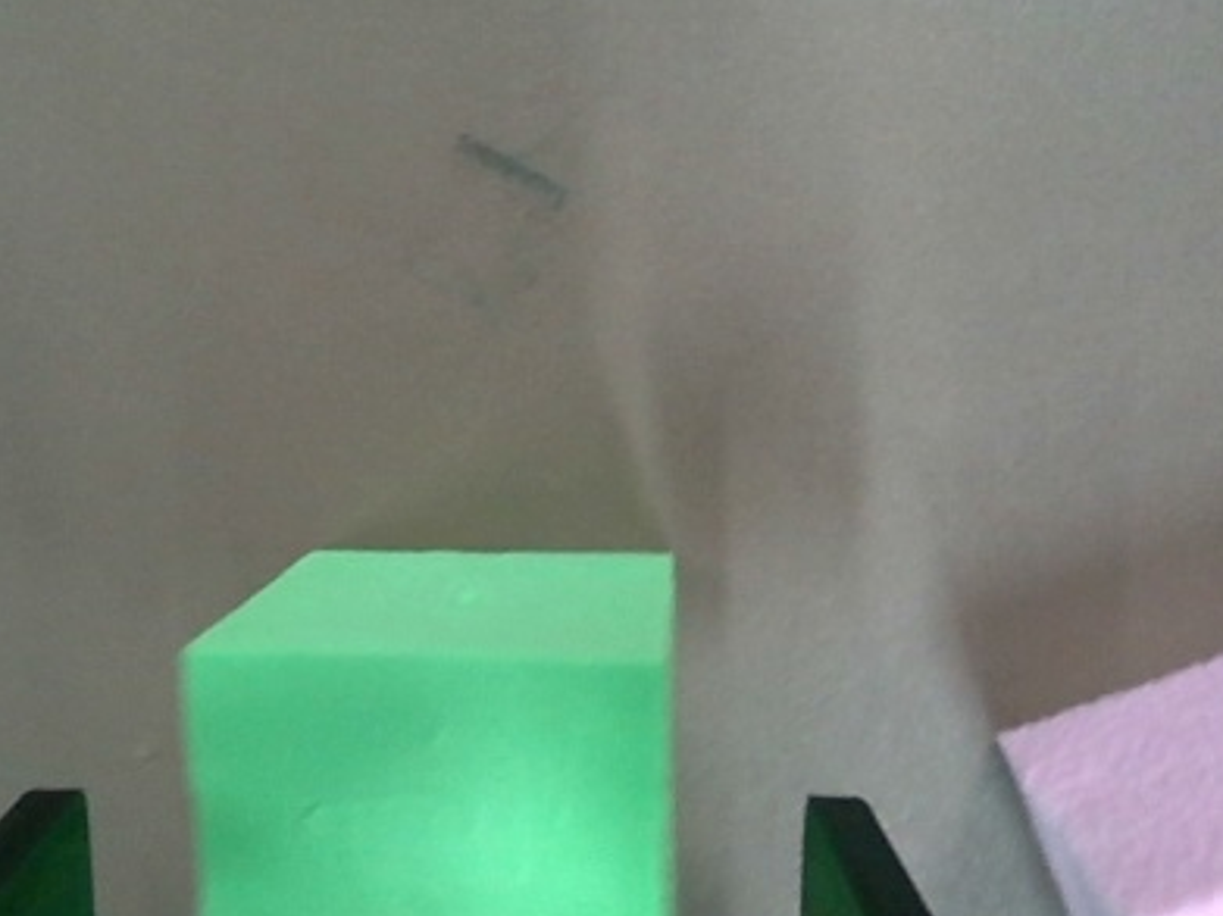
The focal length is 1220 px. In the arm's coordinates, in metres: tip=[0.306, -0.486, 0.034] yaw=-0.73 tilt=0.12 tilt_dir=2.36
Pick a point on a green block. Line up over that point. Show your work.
Green block: at (436, 833)
Spot straight below the gripper: (446, 865)
Error right in the picture ≈ 0.001 m
Error up in the picture ≈ 0.011 m
Picture right, in the arm's axes = (cos(yaw), sin(yaw)) = (cos(-0.73), sin(-0.73)) = (0.745, -0.667)
Picture up, in the arm's axes = (-sin(yaw), cos(yaw)) = (0.667, 0.745)
Move = error right × picture right + error up × picture up = 0.001 × (0.745, -0.667) + 0.011 × (0.667, 0.745) = (0.008, 0.008) m
New position = tip + move = (0.306, -0.486) + (0.008, 0.008) = (0.314, -0.478) m
Length of the move = √(0.008² + 0.008²) = 0.011 m
Lined up before the move (within 0.02 m)? 0.011 < 0.02, so yes
